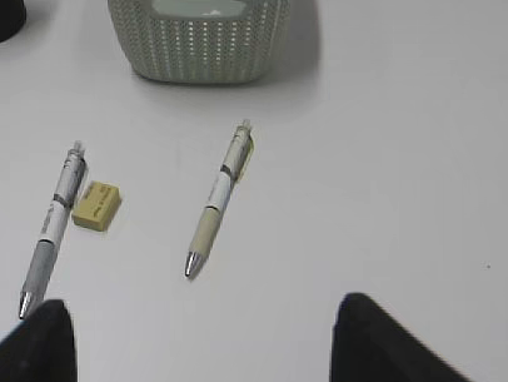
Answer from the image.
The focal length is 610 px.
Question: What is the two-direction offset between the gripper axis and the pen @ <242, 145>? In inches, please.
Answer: Right: 1.2 in, down: 2.6 in

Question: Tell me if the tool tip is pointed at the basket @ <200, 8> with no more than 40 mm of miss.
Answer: Yes

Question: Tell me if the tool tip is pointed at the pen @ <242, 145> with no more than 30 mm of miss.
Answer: No

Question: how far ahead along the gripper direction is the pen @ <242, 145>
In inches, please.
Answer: 13.0 in

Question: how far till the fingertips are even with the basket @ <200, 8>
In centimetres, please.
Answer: 38.8 cm

